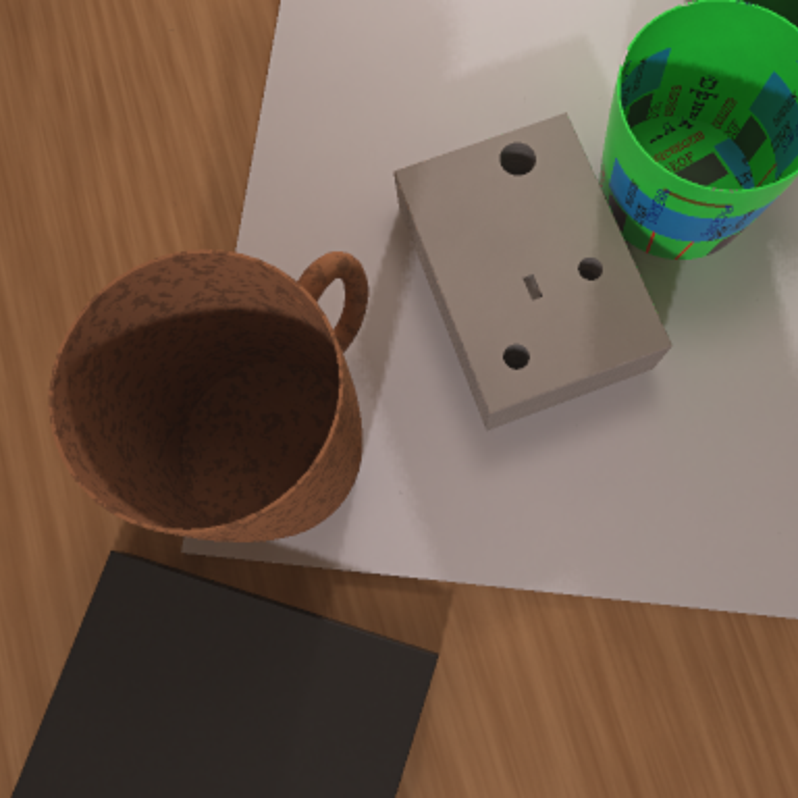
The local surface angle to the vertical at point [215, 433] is 90 deg.
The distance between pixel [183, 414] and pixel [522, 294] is 6 in.
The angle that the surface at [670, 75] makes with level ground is 86 deg.
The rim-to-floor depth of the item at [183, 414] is 4 in.
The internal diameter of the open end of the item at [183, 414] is 4 in.
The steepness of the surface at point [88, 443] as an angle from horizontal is 89 deg.
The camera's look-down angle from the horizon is 76 deg.
